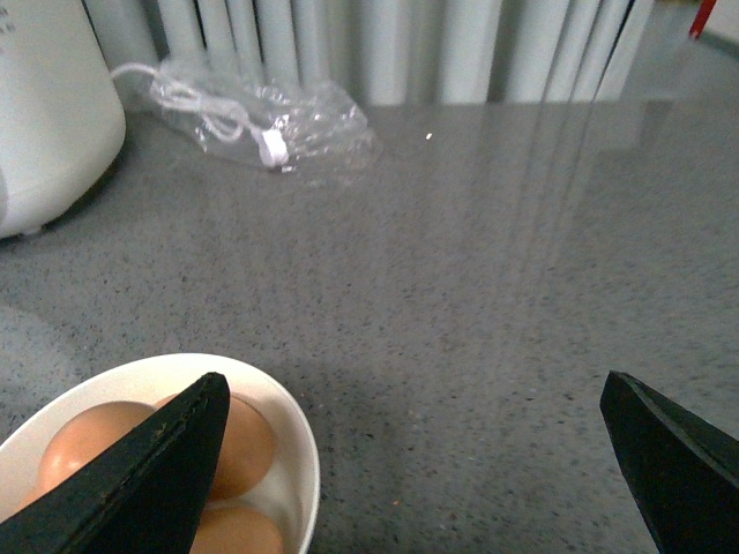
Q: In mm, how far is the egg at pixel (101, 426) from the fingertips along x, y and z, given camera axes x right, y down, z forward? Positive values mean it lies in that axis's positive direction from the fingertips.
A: [-86, 19, 31]
